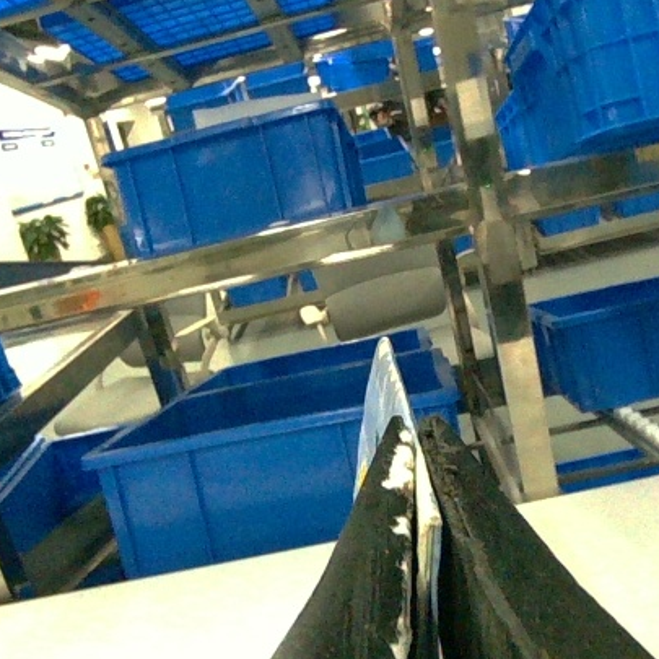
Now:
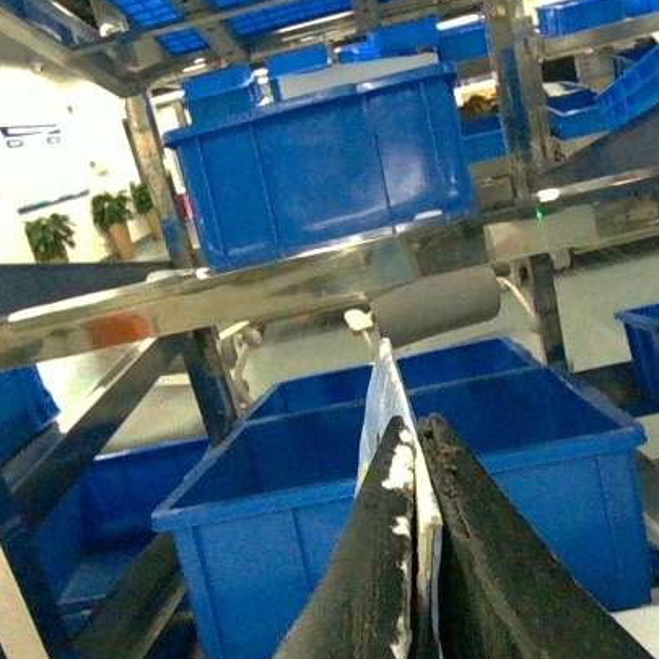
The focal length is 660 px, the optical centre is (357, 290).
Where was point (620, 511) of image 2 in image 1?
hidden
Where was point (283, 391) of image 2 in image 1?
[229, 374]
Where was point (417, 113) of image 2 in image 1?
[302, 140]
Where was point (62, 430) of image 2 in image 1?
[22, 398]
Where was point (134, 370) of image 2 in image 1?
[90, 351]
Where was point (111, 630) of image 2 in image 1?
[57, 558]
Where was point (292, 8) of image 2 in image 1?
[225, 44]
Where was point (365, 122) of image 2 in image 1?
[261, 147]
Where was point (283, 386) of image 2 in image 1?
[230, 370]
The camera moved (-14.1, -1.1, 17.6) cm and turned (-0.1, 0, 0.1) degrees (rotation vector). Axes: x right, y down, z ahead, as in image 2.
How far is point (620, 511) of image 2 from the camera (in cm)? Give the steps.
Match in image 1: hidden, so can't triangulate
Depth by eye ≈ 59.9 cm
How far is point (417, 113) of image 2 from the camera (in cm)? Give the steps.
Match in image 1: (302, 140)
Lens distortion: small
Without the rotation = (302, 140) rotated by (0.1, 0, -0.1) degrees = (302, 139)
Parallax in x = 302 - 417 = -115 px
Pixels from centre = 302 - 357 = -55 px
Depth = (focal length × move right - pixels from centre × move ahead) / parallax = (660 × (-14.1) - (-55) × 17.6) / (-115) = (-9306 - (-968)) / (-115) = -8338 / (-115) = 72.5 cm
